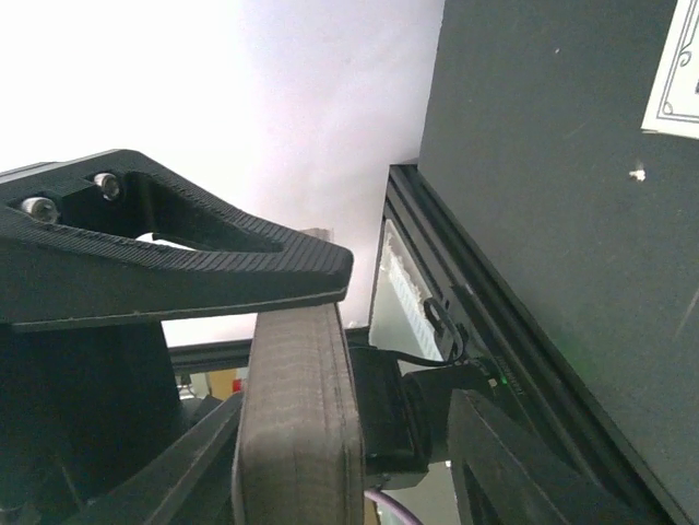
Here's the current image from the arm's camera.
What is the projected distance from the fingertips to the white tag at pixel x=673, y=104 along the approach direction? Roughly 3.6 in.
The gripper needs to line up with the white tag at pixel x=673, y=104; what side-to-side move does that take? It comes to 4.4 in to the right.
